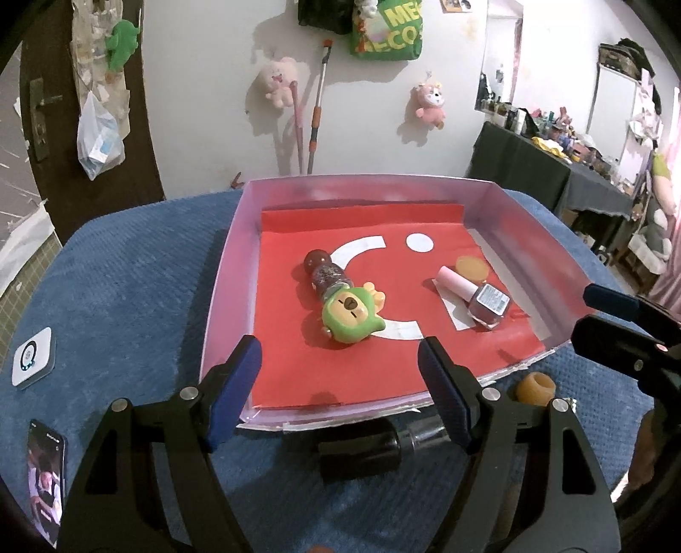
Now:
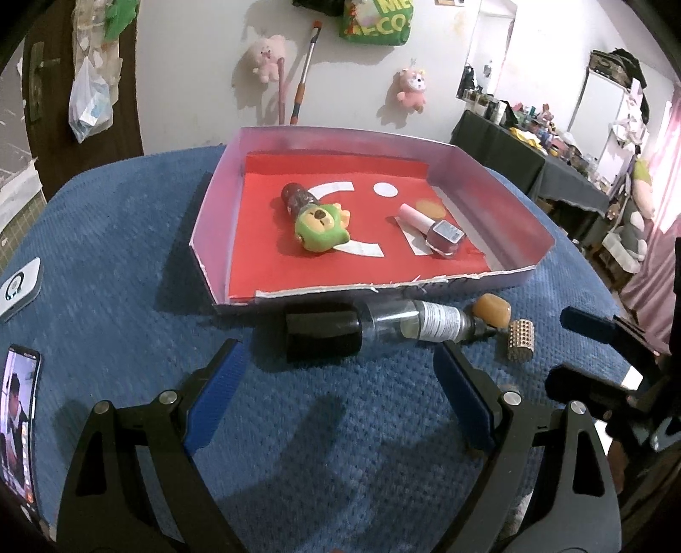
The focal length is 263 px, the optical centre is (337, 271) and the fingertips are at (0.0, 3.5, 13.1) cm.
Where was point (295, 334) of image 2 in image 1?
[328, 455]
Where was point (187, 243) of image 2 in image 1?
[201, 331]
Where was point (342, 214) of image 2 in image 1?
[376, 298]
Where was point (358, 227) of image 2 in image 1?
[393, 301]
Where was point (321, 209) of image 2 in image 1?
[352, 295]
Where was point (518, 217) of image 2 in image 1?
[557, 257]
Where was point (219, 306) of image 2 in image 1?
[243, 427]
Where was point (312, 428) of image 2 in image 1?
[348, 535]
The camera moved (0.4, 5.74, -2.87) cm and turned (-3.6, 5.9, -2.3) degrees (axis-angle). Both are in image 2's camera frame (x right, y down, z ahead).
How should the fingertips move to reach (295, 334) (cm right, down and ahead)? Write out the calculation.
Same point in image 1: (328, 455)
Lens distortion: too large to triangulate
Depth by eye ≈ 14.0 cm
Right of the camera ≈ -2.3 cm
Down from the camera ≈ 3.5 cm
Offset = (right, down, depth) − fingertips = (-2.3, 3.5, 14.0) − (0.0, 3.5, 13.1) = (-2.3, 0.0, 0.9) cm
Would the fingertips close on that exact spot? maybe
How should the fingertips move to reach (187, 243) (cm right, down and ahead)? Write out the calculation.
Same point in image 1: (201, 331)
Lens distortion: too large to triangulate
Depth by eye ≈ 21.7 cm
Right of the camera ≈ -14.2 cm
Down from the camera ≈ -2.7 cm
Offset = (right, down, depth) − fingertips = (-14.2, -2.7, 21.7) − (0.0, 3.5, 13.1) = (-14.2, -6.2, 8.6) cm
Would the fingertips close on that exact spot? no
